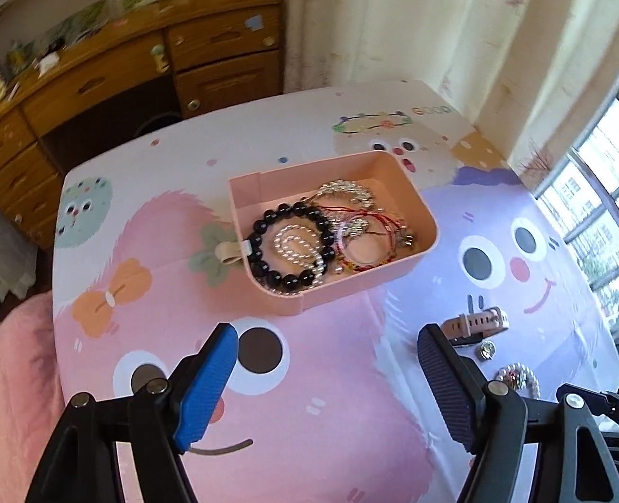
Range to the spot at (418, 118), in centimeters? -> Approximately 41.2 centimeters.
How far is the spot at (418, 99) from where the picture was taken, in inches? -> Approximately 17.4 inches.
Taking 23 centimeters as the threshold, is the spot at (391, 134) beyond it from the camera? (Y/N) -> Y.
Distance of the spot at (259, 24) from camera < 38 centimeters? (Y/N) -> N.
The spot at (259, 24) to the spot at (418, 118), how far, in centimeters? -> Approximately 60.5 centimeters.
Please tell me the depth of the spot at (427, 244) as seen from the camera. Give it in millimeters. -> Approximately 267 millimeters.
